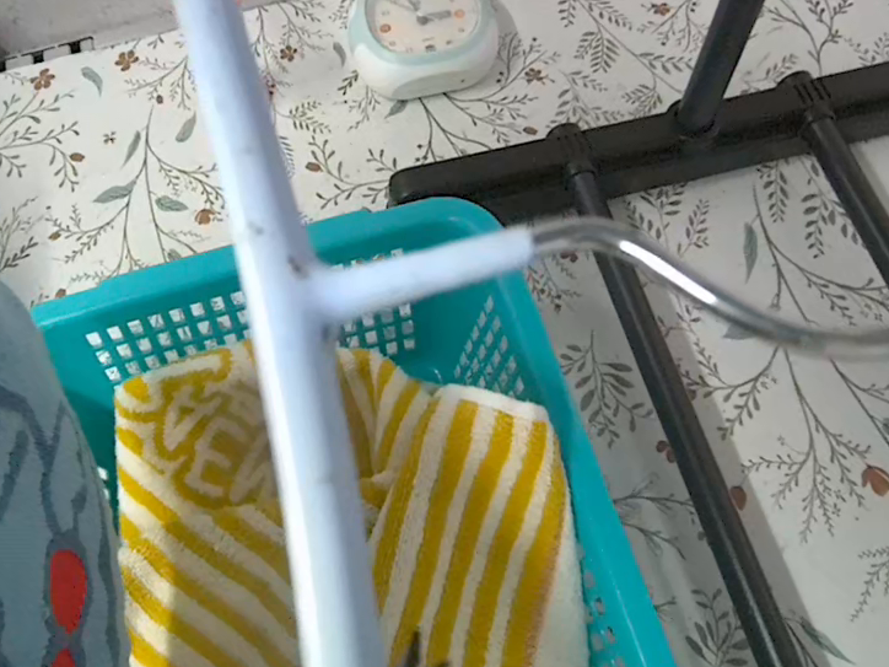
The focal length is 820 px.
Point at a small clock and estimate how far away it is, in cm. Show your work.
Position in the image: (421, 31)
Endpoints: (350, 45), (496, 18)
Size in pixels = √((496 - 350)² + (45 - 18)²) = 148 px
Real size ≈ 10.4 cm
Depth = focal length · real size / size in pixels = 820 · 10.4 / 148 = 57.6 cm
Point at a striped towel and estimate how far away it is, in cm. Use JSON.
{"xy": [462, 472], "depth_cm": 34.5}
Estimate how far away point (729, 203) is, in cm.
53.6
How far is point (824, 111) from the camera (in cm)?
51.9
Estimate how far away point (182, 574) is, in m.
0.38
